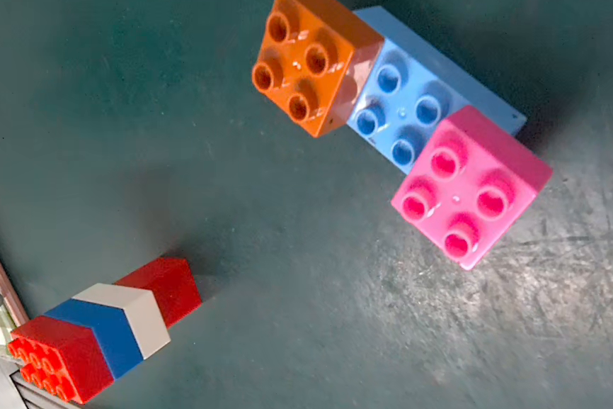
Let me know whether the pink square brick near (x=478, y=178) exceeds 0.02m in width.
Yes.

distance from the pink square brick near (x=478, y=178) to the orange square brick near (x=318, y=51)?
Approximately 0.061m.

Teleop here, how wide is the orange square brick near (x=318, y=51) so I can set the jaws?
Approximately 0.035m.

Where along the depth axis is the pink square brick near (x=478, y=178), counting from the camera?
Approximately 0.134m.

